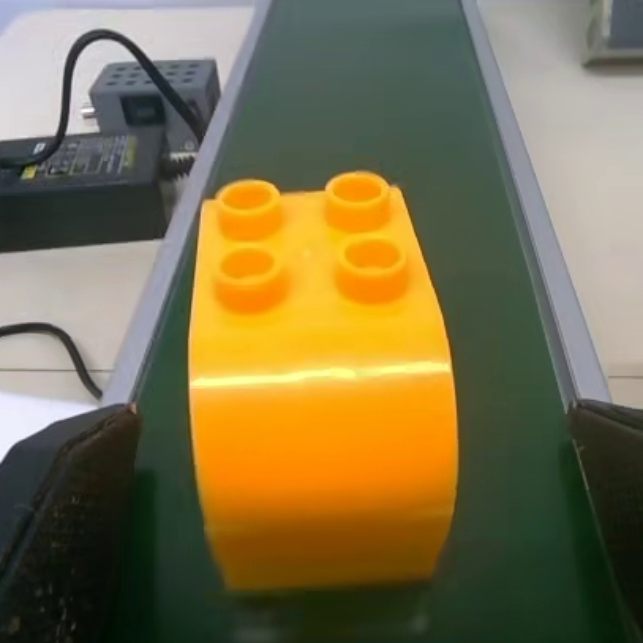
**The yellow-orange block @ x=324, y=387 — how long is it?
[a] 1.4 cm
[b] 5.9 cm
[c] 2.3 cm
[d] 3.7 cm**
[b]

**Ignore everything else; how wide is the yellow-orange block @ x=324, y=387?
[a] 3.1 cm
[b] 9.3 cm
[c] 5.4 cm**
[a]

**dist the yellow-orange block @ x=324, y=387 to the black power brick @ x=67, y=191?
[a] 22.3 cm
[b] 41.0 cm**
[a]

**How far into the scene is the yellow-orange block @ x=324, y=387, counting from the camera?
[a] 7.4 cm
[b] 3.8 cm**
[a]

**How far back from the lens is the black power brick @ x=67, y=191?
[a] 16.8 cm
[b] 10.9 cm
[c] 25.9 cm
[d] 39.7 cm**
[c]

